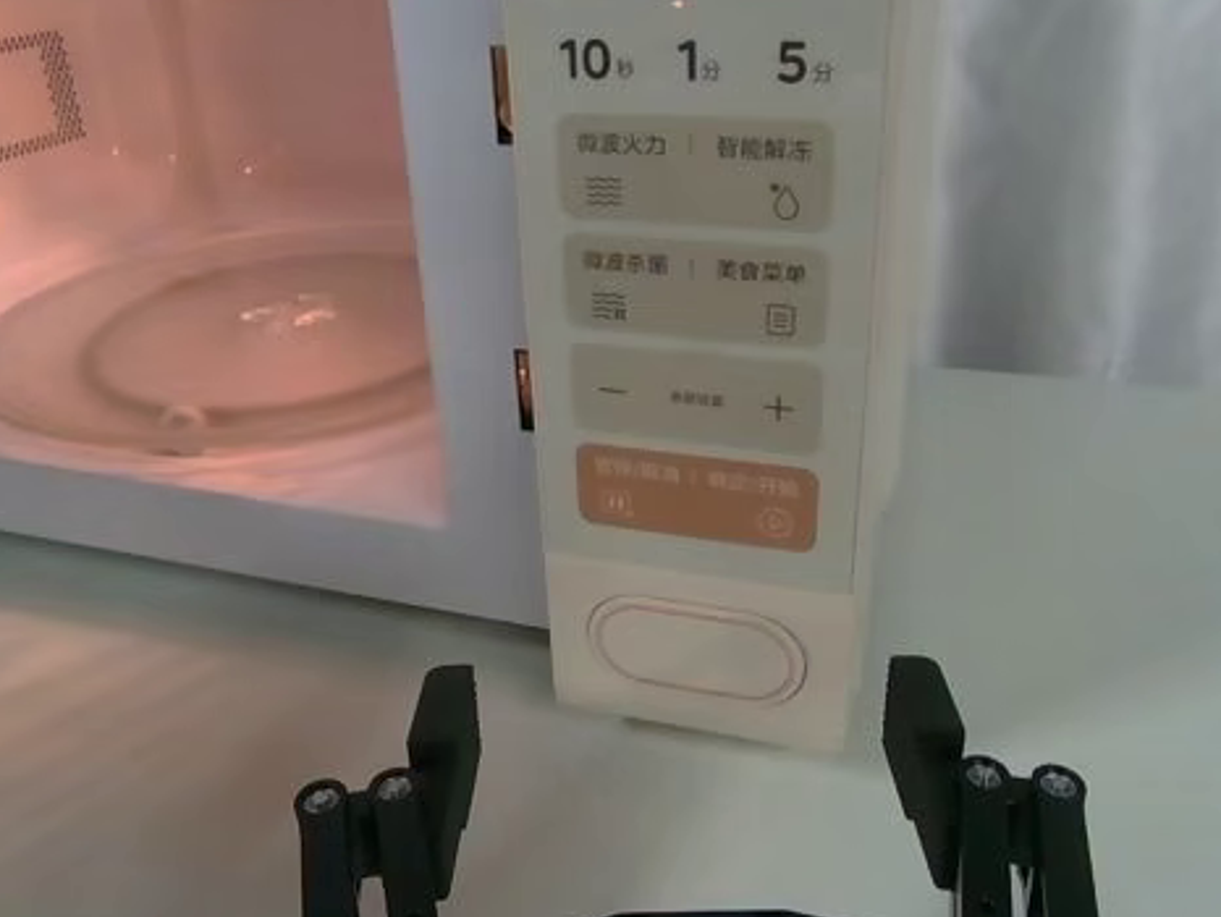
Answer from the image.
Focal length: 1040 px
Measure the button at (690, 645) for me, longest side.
About 5.8 centimeters
